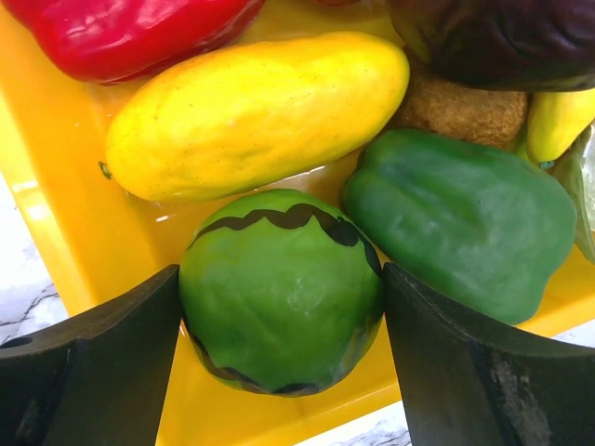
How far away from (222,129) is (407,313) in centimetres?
8.4

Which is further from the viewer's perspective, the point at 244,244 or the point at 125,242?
the point at 125,242

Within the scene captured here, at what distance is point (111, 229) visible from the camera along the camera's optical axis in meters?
0.145

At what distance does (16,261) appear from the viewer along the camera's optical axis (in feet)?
0.569

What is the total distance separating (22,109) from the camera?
11.4 cm

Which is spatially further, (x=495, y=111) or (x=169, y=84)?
(x=495, y=111)

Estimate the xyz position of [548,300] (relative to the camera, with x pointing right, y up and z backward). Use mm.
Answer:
(110, -34, -160)

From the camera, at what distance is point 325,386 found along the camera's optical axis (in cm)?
11.8

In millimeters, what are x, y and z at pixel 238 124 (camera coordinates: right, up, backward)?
(-21, 34, -122)

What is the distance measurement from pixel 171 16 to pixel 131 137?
0.137 feet

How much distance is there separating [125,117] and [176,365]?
10.4 cm

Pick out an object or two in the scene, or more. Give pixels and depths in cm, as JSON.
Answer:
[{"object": "yellow tray", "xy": [56, 232], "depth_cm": 11.7}, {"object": "green striped toy melon", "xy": [279, 297], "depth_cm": 10.5}, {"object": "red pepper", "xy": [139, 32], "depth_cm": 11.9}, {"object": "green pepper", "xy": [465, 223], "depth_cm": 13.5}, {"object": "yellow fruit", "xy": [256, 111], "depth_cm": 12.2}]

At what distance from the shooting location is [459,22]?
107mm

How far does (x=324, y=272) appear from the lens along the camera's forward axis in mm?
110

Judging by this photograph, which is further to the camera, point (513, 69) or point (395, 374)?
point (395, 374)

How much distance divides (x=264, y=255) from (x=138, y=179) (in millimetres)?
59

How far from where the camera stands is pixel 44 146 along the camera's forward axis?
0.119 metres

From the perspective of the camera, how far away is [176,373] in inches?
6.11
